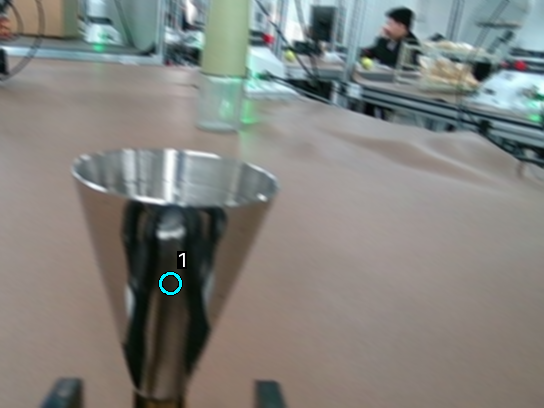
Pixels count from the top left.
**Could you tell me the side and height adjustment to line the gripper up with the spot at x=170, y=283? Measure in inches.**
right 0.1in, up 1.9in

